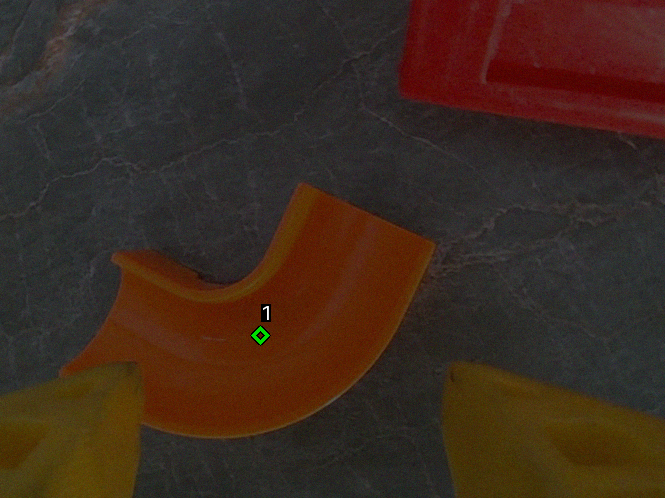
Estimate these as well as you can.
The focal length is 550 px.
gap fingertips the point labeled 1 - 29mm
